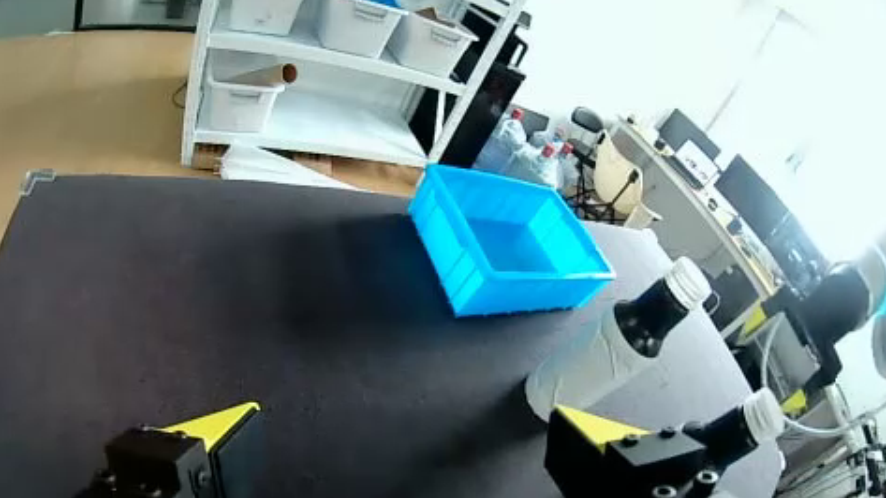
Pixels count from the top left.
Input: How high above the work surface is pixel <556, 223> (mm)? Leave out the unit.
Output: 48
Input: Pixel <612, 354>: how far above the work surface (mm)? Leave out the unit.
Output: 106
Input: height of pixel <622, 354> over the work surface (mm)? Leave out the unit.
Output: 113
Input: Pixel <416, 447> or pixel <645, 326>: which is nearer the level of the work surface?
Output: pixel <416, 447>
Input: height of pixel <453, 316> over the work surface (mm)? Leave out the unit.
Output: 0
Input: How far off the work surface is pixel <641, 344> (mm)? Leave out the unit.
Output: 129
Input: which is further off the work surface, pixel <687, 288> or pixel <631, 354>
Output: pixel <687, 288>
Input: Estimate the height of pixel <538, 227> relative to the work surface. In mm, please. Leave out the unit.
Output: 19
